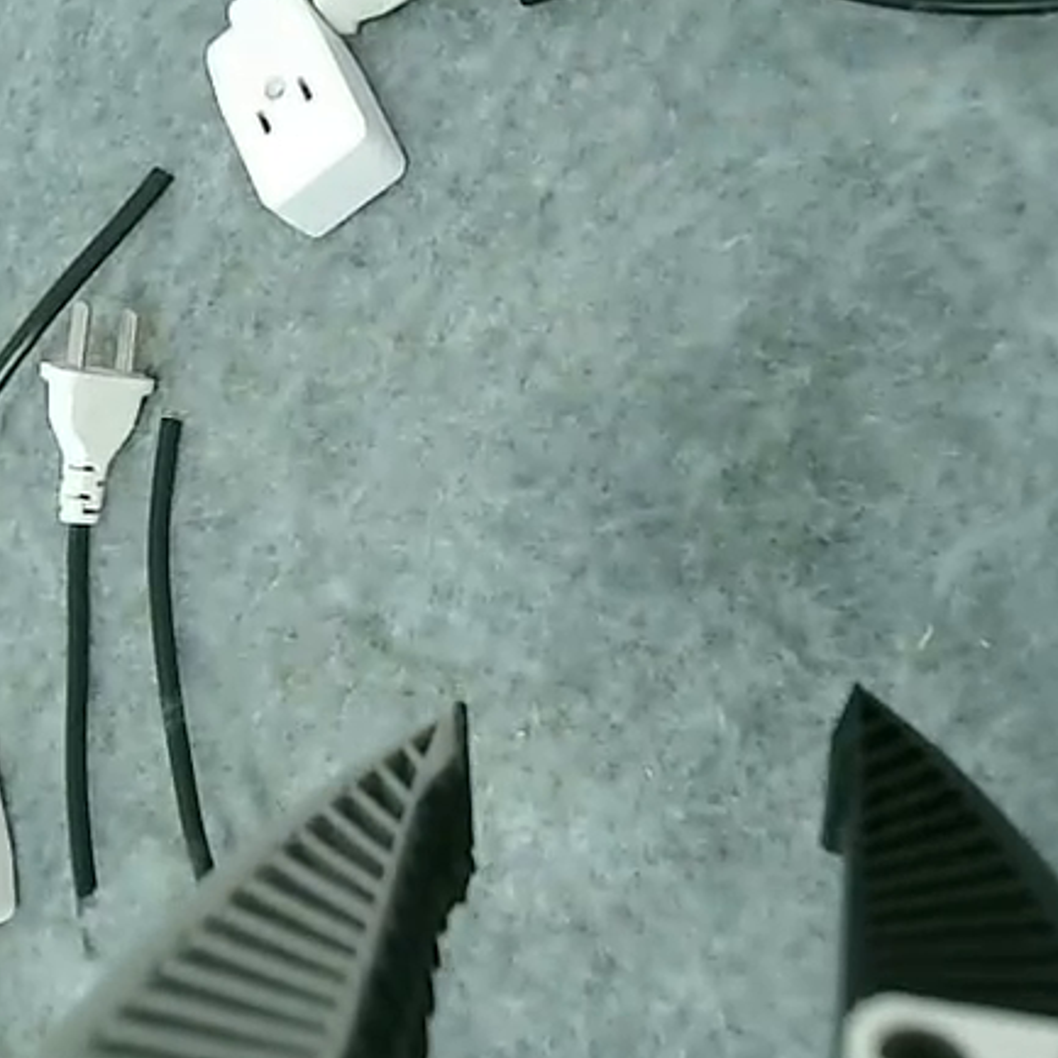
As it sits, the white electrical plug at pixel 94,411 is 0.9 in tall.
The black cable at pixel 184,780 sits 9.8 in from the camera.
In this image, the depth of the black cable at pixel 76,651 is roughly 10.6 in.
